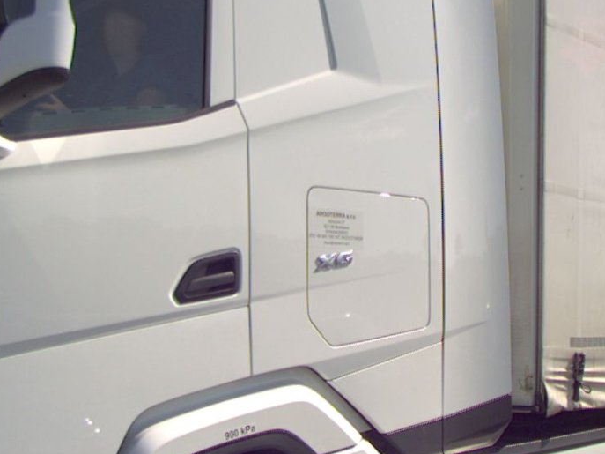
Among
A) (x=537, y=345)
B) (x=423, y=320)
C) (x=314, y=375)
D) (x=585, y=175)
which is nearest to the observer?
(x=314, y=375)

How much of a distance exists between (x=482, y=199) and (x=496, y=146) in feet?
0.91

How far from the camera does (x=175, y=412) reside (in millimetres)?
3009

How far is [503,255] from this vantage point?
4.25 m

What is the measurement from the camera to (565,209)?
463 cm

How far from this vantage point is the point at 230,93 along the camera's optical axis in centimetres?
288

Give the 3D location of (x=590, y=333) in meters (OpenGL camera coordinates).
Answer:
(1.51, -0.54, -4.58)

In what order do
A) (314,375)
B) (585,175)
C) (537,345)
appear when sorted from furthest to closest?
1. (585,175)
2. (537,345)
3. (314,375)

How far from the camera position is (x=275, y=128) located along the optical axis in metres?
3.32

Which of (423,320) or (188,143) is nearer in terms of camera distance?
(188,143)

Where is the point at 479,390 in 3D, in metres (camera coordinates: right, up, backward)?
(0.83, -0.74, -4.05)

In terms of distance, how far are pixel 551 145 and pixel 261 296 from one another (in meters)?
2.16

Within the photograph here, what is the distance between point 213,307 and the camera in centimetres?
311

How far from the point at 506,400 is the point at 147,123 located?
219 centimetres

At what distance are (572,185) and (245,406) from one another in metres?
2.35

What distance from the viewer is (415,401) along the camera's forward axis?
373cm

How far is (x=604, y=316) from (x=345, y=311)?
1.85 meters

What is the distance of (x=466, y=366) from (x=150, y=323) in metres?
1.66

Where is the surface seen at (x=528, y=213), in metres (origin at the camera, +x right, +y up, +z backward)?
(1.12, 0.06, -4.39)

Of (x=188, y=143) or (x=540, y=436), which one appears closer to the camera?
(x=188, y=143)

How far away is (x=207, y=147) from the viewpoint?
10.4 feet

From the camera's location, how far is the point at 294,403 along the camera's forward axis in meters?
3.38

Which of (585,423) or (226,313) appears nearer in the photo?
(226,313)
